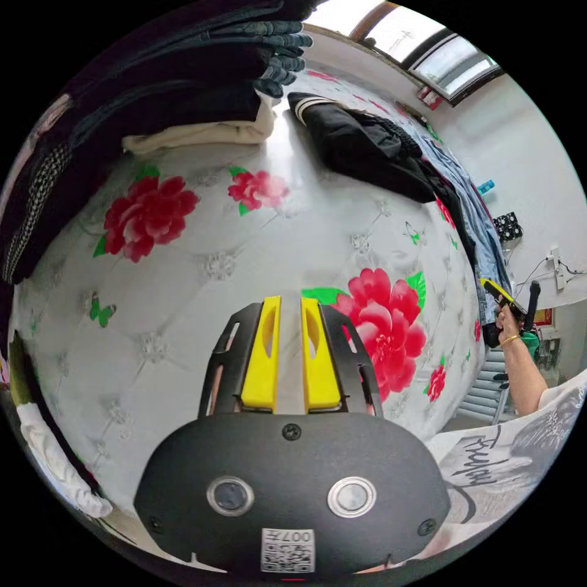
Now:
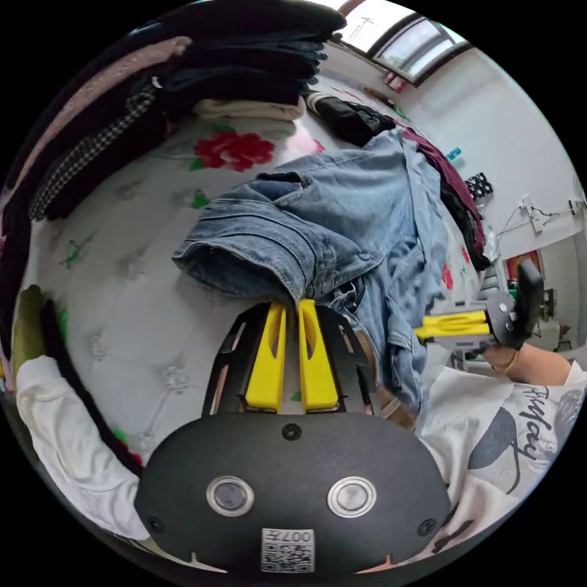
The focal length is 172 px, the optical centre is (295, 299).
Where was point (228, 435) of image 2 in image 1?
on the gripper
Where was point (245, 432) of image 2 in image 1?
on the gripper
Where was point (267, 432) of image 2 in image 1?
on the gripper
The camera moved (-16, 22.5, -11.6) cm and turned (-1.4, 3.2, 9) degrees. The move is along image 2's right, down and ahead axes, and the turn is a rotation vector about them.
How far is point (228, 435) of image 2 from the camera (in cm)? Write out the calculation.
Match in image 1: it moves with the camera, so can't triangulate
Depth by eye ≈ 4.3 cm
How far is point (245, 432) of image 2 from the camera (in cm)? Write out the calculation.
Match in image 1: it moves with the camera, so can't triangulate
Depth by eye ≈ 4.5 cm
